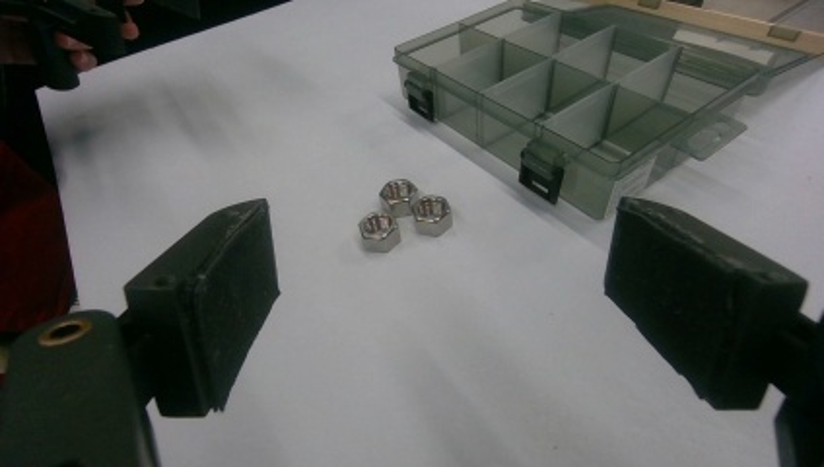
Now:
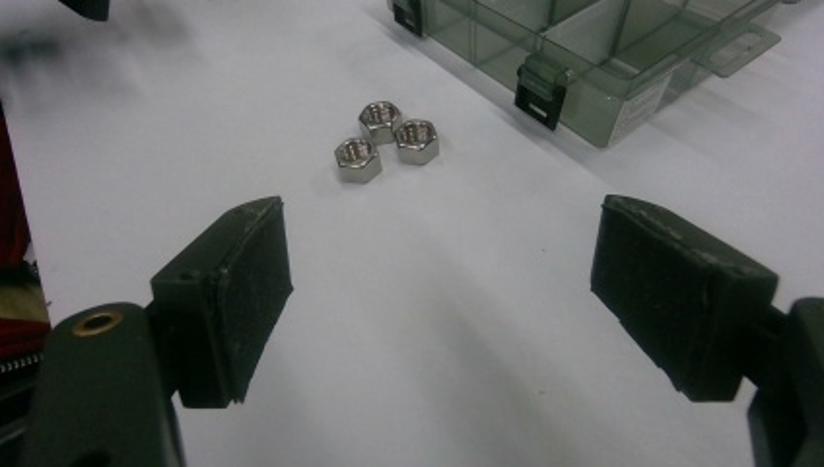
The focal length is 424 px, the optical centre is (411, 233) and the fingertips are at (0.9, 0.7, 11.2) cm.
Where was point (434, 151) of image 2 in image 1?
[448, 224]
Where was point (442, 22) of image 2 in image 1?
[450, 109]
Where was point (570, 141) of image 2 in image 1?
[570, 214]
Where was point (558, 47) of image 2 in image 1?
[555, 135]
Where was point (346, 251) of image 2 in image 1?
[370, 315]
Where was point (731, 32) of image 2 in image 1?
[704, 121]
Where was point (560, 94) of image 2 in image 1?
[559, 174]
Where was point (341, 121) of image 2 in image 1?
[363, 197]
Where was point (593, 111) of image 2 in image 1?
[589, 188]
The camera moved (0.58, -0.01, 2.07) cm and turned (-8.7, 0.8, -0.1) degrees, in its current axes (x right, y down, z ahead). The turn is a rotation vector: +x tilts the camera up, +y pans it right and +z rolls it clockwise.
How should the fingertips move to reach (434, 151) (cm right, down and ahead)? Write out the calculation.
Same point in image 1: (448, 224)
Lens distortion: small
Without the rotation = (448, 224) rotated by (8.7, -0.8, 0.1) degrees = (443, 159)
Disparity in x = 443 − 434 = 9 px, too small to triangulate
Depth by eye ≈ 21.4 cm
Right of the camera = (x − centre x) × depth ÷ focal length = (434 − 411) × 21.4 ÷ 424 = 1.2 cm
Down from the camera = (y − centre y) × depth ÷ focal length = (151 − 233) × 21.4 ÷ 424 = -4.1 cm
Offset = (right, down, depth) − fingertips = (1.2, -4.1, 21.4) − (0.9, 0.7, 11.2) = (0.3, -4.8, 10.2) cm
Between the fingers? no
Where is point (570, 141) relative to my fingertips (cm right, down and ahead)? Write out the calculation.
Same point in image 1: (570, 214)
Lens distortion: small
Without the rotation = (570, 214) rotated by (8.7, -0.8, 0.1) degrees = (566, 149)
Disparity in y = 149 − 141 = 8 px, too small to triangulate
Depth by eye ≈ 21.4 cm
Right of the camera = (x − centre x) × depth ÷ focal length = (570 − 411) × 21.4 ÷ 424 = 8.0 cm
Down from the camera = (y − centre y) × depth ÷ focal length = (141 − 233) × 21.4 ÷ 424 = -4.6 cm
Offset = (right, down, depth) − fingertips = (8.0, -4.6, 21.4) − (0.9, 0.7, 11.2) = (7.1, -5.3, 10.2) cm
Between the fingers? no
